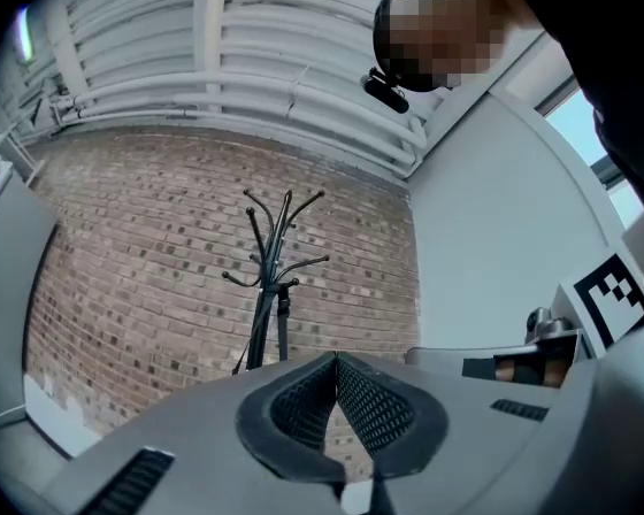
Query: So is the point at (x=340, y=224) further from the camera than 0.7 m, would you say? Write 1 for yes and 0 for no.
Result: 1
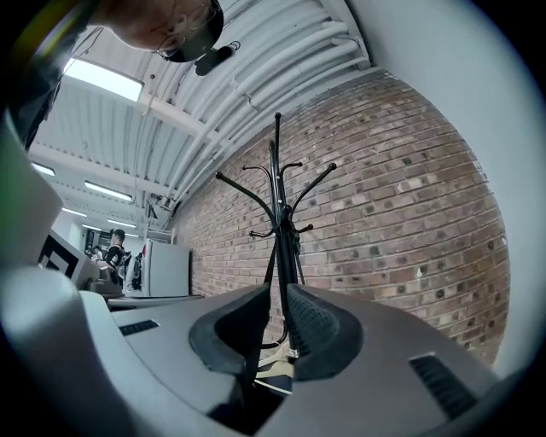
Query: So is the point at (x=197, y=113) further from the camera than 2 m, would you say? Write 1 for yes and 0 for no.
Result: 0
